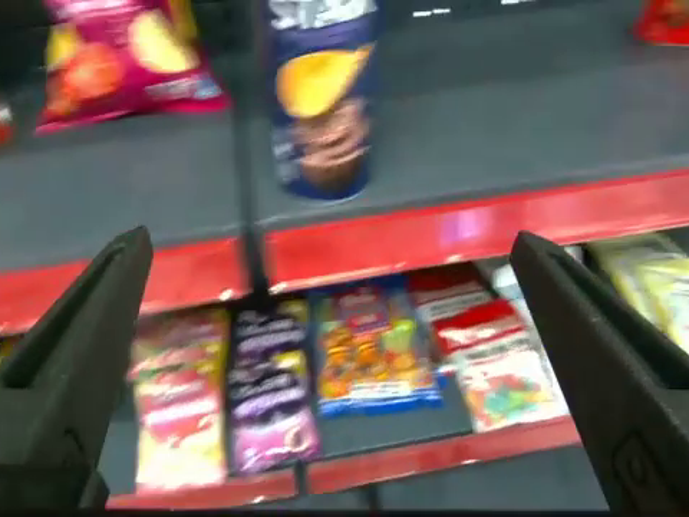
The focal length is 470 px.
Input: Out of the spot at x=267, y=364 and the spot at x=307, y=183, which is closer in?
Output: the spot at x=307, y=183
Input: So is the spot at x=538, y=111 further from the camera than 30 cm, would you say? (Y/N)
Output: Y
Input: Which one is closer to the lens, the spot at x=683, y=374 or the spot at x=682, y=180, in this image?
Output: the spot at x=683, y=374
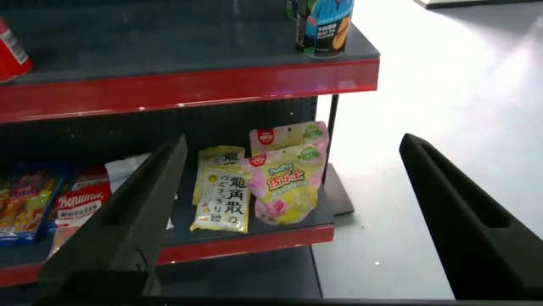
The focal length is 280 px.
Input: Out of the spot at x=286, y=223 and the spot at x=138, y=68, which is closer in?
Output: the spot at x=138, y=68
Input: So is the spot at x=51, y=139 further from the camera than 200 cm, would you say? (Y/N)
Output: N
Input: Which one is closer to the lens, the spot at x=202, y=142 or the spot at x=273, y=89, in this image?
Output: the spot at x=273, y=89
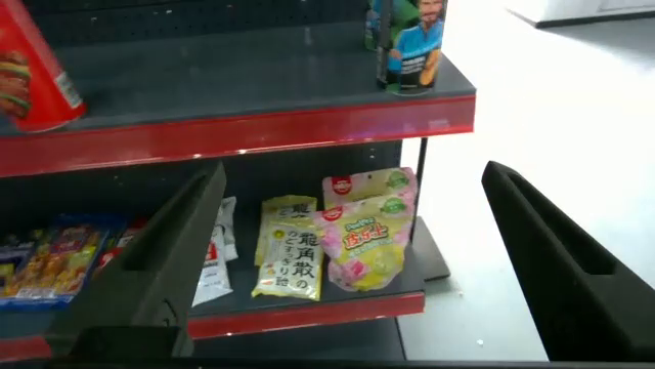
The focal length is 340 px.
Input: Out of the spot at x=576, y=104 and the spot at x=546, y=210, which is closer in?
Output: the spot at x=546, y=210
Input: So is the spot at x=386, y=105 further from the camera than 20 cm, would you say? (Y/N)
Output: Y
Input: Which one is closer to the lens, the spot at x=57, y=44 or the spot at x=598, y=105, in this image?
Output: the spot at x=57, y=44
